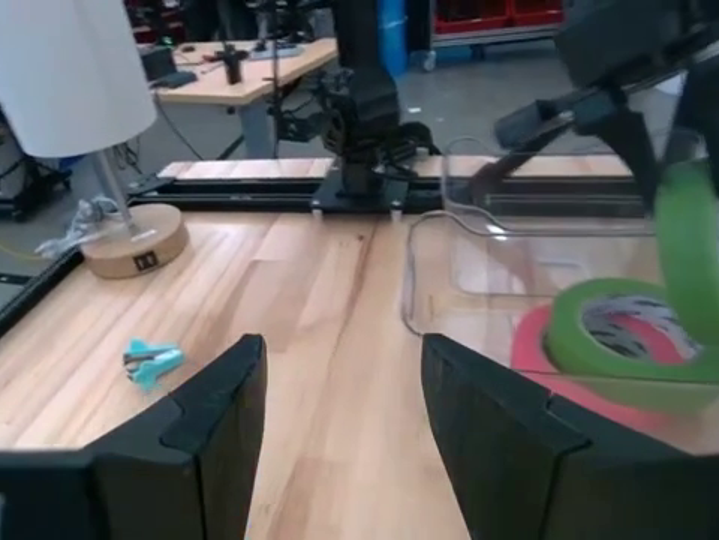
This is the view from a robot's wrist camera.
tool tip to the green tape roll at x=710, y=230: 285 mm
